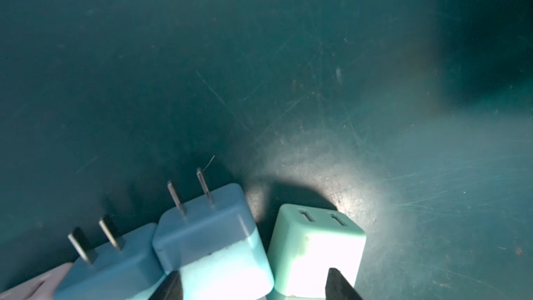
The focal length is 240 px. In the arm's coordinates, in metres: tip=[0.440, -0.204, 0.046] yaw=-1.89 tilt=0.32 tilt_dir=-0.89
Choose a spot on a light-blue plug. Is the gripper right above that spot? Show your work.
Light-blue plug: pixel (213, 249)
Spot straight below the gripper: (253, 261)
Gap right in the picture ≈ -0.016 m
Gap up in the picture ≈ 0.007 m
Picture right, in the arm's axes = (cos(yaw), sin(yaw)) = (cos(-1.89), sin(-1.89)) = (-0.314, -0.949)
Picture up, in the arm's axes = (-sin(yaw), cos(yaw)) = (0.949, -0.314)
Move = gap right · picture right + gap up · picture up = -0.016 · (-0.314, -0.949) + 0.007 · (0.949, -0.314) = (0.012, 0.013) m
New position = tip + move = (0.440, -0.204) + (0.012, 0.013) = (0.452, -0.191) m
Length of the move = √(0.012² + 0.013²) = 0.018 m
Lined up (within 0.02 m)? 0.018 < 0.02, so yes
